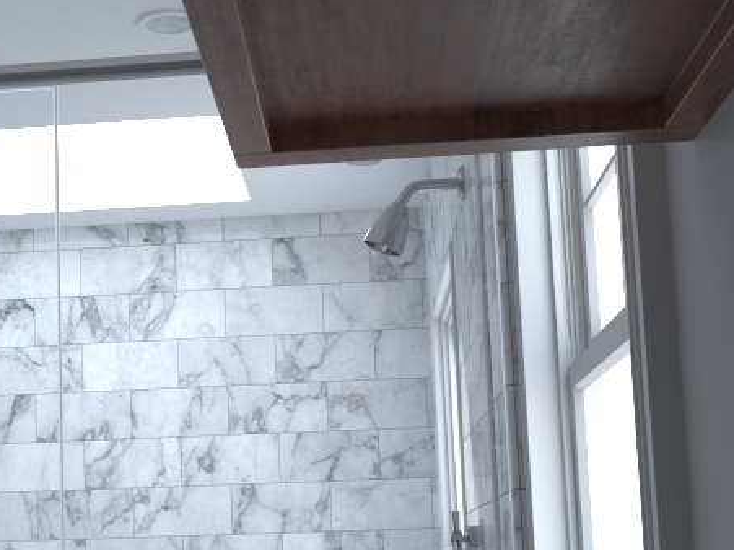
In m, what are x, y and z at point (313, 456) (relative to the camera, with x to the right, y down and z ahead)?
(-0.26, 0.87, 6.91)

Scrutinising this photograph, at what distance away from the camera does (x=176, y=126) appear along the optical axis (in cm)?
772

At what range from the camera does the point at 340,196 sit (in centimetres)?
766

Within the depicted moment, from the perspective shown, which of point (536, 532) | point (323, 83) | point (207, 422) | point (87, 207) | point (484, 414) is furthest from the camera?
point (87, 207)

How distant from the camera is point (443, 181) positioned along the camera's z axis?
21.2 ft

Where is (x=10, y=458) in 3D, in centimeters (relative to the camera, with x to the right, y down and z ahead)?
(-167, 86, 661)

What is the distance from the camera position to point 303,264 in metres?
7.55

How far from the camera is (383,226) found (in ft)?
20.5

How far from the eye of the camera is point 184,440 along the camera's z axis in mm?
6814

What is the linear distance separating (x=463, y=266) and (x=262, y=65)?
17.7 ft

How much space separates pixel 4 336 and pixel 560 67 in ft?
20.6

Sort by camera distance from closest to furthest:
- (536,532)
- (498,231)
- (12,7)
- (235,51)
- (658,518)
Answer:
(235,51), (658,518), (536,532), (498,231), (12,7)

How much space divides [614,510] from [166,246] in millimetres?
4434

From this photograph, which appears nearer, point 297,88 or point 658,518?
point 297,88

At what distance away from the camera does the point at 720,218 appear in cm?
110

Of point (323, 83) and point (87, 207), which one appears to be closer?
point (323, 83)

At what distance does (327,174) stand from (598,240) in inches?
141

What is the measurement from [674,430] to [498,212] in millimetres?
1117

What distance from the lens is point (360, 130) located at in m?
1.14

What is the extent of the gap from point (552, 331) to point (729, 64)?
47.4 inches

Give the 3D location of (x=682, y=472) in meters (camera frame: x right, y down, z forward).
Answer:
(0.26, 0.17, 1.23)

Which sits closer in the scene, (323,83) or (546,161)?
(323,83)

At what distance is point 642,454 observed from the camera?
1280mm
